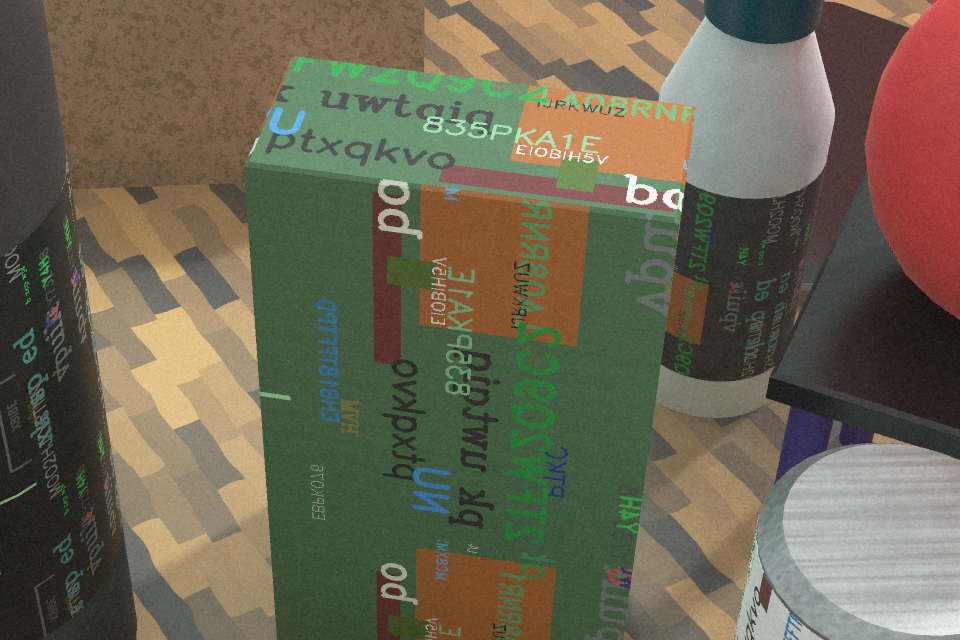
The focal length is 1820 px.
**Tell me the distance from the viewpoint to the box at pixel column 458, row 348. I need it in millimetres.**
Around 381 mm

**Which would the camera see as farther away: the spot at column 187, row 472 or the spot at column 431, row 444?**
The spot at column 187, row 472

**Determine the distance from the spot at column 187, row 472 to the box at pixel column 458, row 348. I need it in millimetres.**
Around 157 mm

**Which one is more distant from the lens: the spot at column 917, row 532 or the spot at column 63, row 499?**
The spot at column 63, row 499

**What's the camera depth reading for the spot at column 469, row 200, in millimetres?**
Around 354 mm

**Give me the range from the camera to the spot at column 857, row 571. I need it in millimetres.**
Around 318 mm

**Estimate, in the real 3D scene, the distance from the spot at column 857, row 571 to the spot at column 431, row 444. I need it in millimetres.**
Around 114 mm

